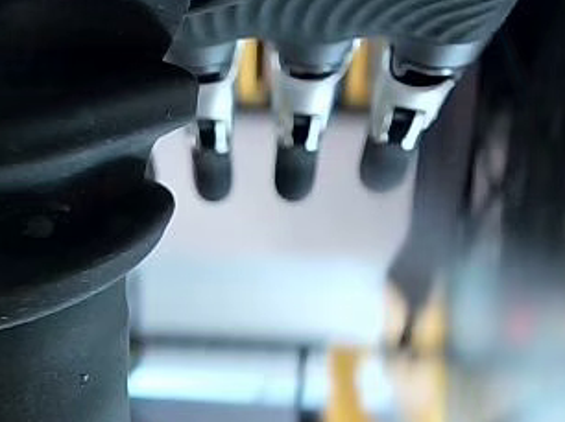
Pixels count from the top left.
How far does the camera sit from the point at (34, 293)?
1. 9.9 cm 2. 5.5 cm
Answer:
2
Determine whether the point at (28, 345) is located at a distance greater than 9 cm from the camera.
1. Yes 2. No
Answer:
2
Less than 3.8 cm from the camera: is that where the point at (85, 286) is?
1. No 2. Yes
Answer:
1
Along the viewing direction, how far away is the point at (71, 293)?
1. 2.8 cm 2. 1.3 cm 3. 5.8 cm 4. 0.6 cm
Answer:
3
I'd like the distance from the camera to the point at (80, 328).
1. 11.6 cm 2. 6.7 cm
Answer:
2
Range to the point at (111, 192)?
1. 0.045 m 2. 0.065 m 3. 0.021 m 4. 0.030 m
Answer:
2
